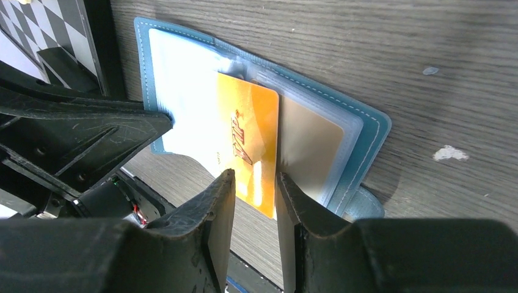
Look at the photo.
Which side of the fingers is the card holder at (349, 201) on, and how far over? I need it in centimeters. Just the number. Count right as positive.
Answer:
5.0
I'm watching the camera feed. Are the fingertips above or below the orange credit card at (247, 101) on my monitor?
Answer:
below
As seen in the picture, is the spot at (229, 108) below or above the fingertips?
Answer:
above
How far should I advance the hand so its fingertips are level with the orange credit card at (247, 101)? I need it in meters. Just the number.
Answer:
0.027
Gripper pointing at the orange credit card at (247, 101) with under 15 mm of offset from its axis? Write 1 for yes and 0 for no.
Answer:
0
